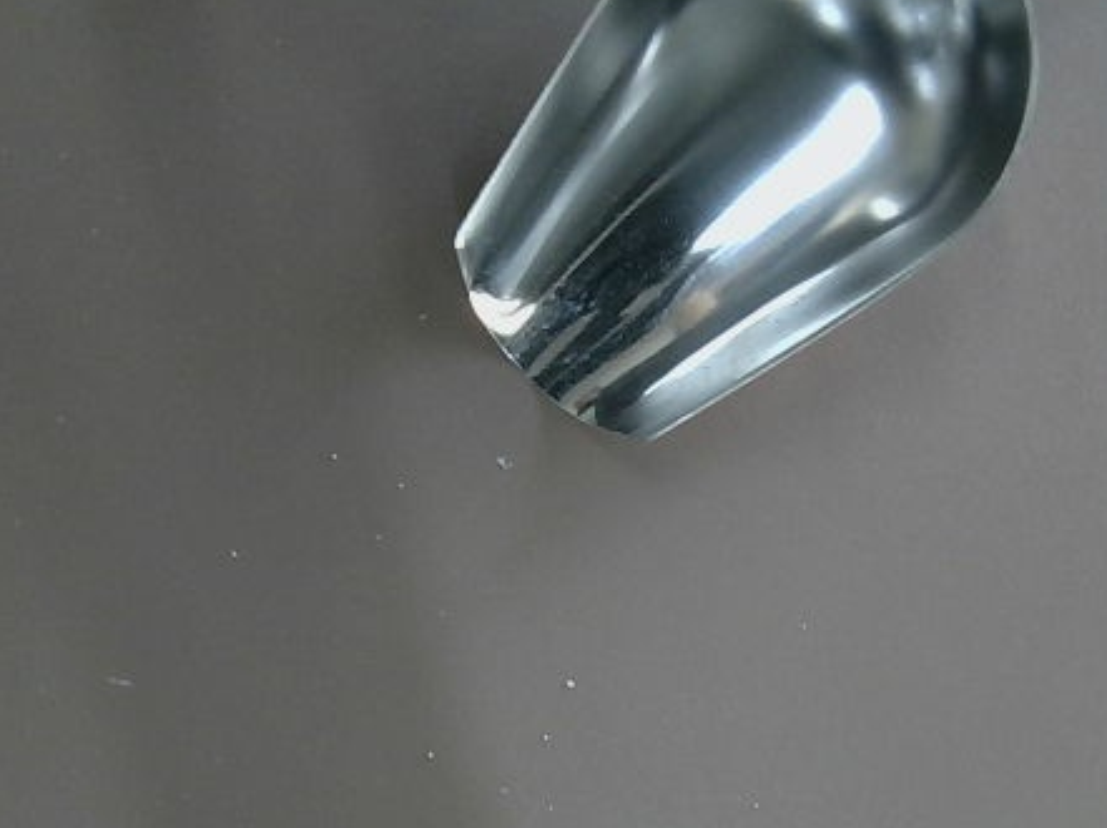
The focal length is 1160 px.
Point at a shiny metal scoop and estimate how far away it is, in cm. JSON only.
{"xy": [776, 114], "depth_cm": 27.3}
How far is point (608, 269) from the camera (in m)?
0.285
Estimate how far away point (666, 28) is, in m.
0.268
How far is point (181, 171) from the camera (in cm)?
29.6
